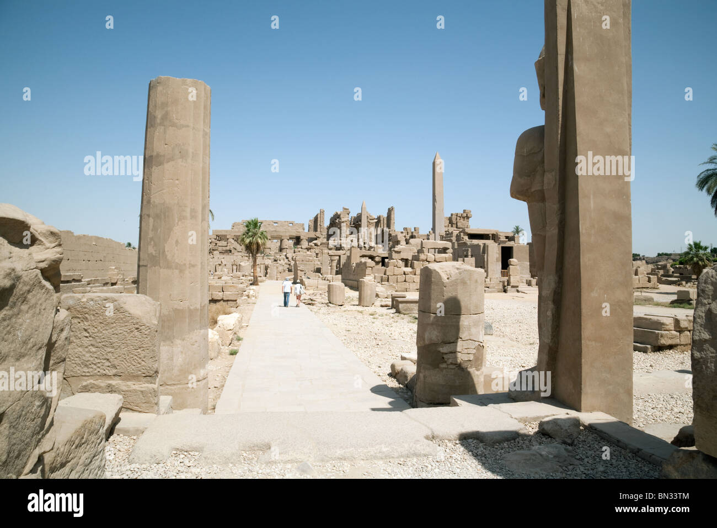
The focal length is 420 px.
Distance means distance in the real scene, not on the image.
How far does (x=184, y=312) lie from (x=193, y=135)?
8.31 ft

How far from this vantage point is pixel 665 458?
116 inches

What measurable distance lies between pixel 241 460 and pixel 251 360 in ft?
20.1

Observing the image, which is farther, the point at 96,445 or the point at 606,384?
the point at 606,384

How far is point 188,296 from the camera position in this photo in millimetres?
5957

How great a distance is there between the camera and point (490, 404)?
441cm

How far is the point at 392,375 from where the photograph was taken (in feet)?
27.8

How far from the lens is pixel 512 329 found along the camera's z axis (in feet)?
44.6

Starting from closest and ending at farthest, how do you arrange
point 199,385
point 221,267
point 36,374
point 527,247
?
point 36,374, point 199,385, point 527,247, point 221,267

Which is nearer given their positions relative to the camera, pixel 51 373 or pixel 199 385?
pixel 51 373

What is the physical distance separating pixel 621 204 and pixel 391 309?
14912 mm

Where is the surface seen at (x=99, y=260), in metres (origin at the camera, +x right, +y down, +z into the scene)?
(-10.32, -0.12, 16.81)

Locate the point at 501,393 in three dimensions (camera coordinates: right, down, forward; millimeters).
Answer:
(1646, 1488, 4852)

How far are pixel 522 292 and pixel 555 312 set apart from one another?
23.7 m

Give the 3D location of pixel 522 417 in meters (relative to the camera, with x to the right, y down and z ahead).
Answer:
(1.49, 1.40, 3.85)

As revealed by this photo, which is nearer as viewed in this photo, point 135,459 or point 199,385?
point 135,459

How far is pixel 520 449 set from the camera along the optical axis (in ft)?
11.1

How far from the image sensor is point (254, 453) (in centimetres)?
318

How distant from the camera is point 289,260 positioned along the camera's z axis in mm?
44719

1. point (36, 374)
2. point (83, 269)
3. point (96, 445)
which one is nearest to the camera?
point (36, 374)

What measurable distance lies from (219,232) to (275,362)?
147 feet

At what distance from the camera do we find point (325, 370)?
838 centimetres
